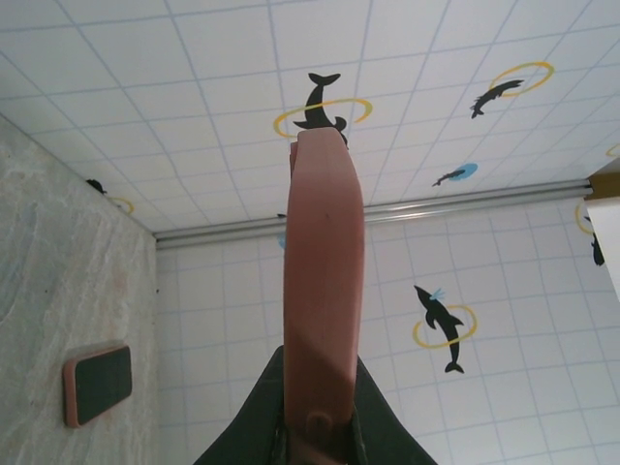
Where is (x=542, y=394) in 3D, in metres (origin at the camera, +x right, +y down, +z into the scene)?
(0.459, 0.316, 0.740)

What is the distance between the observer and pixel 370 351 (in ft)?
2.497

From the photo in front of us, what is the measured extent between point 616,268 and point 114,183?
1.336 metres

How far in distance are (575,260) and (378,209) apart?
0.444m

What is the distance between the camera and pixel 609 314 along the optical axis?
2.574ft

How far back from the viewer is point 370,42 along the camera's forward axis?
37.9cm

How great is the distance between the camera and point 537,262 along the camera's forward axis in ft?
2.671

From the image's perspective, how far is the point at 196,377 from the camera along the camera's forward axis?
0.742 meters

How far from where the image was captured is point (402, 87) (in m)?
0.456

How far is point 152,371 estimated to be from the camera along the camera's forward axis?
653 mm

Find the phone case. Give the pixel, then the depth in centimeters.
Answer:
[324, 290], 5.9 centimeters

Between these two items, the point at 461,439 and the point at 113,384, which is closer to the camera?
the point at 113,384

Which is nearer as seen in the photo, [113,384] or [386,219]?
[113,384]

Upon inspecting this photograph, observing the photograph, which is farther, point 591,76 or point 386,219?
point 386,219

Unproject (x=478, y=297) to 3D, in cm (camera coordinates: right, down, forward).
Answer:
(35.4, 13.3, 79.2)

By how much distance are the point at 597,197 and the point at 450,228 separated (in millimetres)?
696

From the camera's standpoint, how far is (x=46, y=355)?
39.2 cm

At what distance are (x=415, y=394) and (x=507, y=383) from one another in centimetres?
18.6
